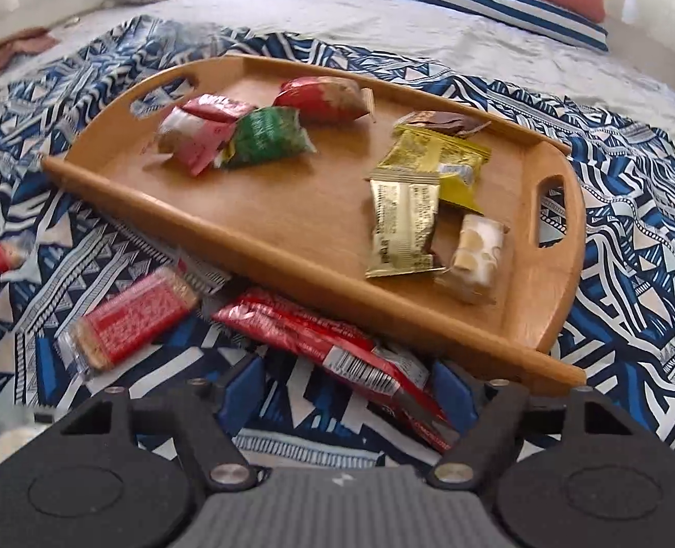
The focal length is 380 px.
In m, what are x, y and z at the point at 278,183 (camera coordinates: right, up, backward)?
(-0.038, 0.059, -0.244)

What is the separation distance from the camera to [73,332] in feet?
0.52

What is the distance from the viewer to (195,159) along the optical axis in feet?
0.79

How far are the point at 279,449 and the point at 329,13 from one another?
0.81 m

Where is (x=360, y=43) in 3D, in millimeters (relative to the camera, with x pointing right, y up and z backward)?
(33, 349, -509)

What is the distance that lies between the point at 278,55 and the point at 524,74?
0.39m

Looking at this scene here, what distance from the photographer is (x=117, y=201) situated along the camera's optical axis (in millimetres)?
203

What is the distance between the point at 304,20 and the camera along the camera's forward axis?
618mm

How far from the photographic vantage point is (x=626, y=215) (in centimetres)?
23.9

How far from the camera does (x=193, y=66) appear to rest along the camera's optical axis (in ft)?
1.06

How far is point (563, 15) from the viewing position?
801 millimetres

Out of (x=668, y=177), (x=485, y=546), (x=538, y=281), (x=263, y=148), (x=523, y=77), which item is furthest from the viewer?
(x=523, y=77)

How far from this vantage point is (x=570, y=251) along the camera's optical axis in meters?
0.18

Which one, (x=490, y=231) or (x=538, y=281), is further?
(x=490, y=231)

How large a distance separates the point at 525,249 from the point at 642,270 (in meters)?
0.11

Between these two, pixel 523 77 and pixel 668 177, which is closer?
pixel 668 177

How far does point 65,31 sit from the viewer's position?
782 mm

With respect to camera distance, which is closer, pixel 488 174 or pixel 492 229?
pixel 492 229

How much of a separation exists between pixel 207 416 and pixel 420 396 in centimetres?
9.6

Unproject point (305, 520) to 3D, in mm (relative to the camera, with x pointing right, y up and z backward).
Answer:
(-5, -35, -46)

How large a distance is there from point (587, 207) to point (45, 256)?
1.324ft

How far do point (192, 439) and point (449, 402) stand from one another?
0.08 m

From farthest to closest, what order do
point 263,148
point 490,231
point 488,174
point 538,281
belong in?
point 488,174 → point 263,148 → point 490,231 → point 538,281
